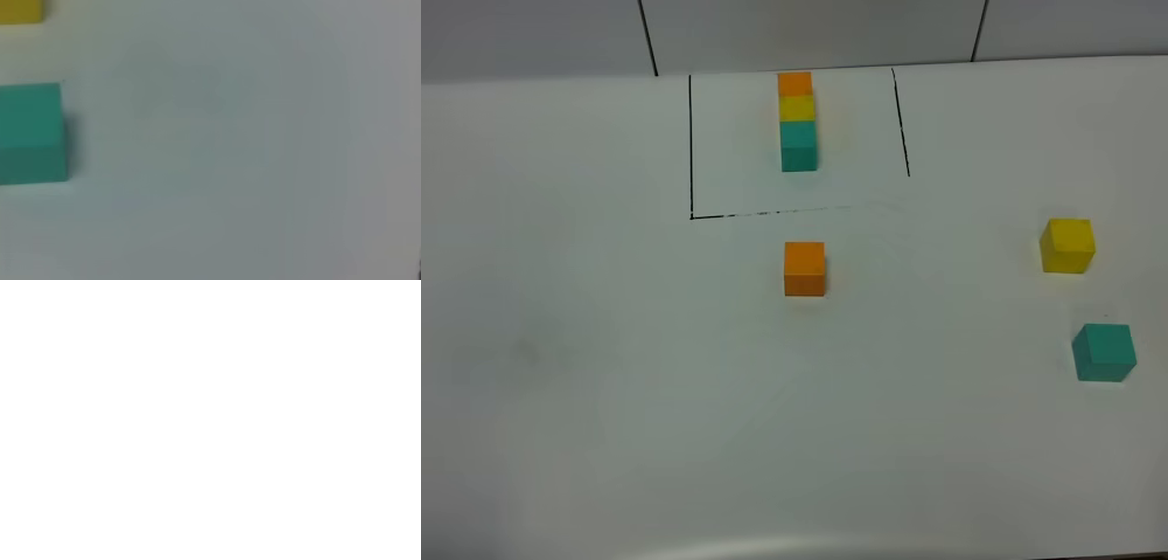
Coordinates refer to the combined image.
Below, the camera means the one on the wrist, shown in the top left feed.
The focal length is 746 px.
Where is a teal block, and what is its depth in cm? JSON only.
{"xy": [23, 133], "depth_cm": 37.3}
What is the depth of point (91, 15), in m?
0.48
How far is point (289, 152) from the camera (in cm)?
41.7
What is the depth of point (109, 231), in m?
0.39
